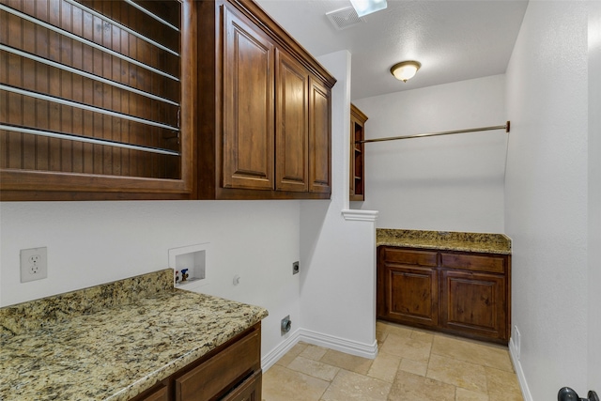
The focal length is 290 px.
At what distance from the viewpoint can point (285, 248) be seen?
8.08 ft

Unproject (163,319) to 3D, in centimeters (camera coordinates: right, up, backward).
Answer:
(-52, -45, -109)

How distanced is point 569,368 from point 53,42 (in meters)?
2.32

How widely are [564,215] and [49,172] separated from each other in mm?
1922

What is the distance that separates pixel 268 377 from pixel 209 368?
4.50 feet

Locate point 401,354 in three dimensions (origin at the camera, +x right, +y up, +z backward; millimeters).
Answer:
(848, -1294, -2420)

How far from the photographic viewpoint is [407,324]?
293 centimetres

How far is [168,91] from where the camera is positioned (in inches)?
49.9

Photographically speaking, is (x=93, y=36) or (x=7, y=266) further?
(x=93, y=36)

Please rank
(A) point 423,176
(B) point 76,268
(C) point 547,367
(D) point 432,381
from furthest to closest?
(A) point 423,176
(D) point 432,381
(C) point 547,367
(B) point 76,268

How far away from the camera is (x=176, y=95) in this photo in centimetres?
125

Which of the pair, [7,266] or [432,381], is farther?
[432,381]

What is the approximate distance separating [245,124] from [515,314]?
2.52m

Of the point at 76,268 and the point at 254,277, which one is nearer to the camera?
the point at 76,268

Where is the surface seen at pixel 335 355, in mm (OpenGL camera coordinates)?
(294, -1295, -2408)

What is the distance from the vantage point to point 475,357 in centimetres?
238

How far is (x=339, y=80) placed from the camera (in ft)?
8.14

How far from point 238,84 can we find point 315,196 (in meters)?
1.07

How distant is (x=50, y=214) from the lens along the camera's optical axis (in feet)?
3.52

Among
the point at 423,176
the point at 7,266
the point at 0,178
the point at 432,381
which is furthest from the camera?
the point at 423,176

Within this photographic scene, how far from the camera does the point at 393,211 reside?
3521 mm

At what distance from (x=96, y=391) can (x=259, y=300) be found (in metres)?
1.51

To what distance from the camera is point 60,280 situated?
3.60 feet
